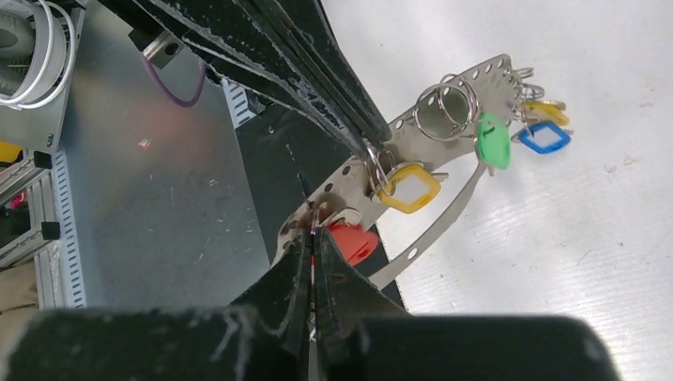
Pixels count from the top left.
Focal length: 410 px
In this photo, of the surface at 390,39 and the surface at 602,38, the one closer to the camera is the surface at 602,38.
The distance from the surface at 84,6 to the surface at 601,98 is 70 cm.
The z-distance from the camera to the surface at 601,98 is 32 cm.
